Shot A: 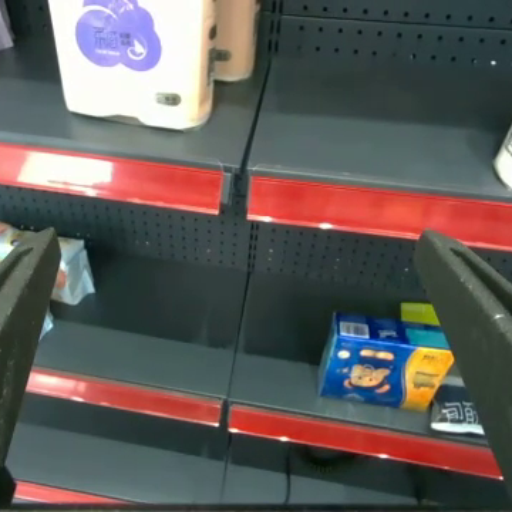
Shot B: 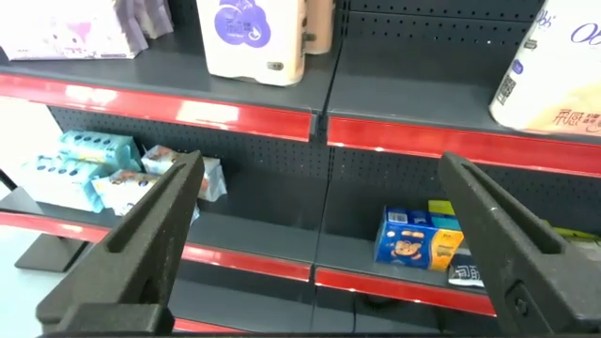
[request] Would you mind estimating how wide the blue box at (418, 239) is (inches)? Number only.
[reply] 6.4
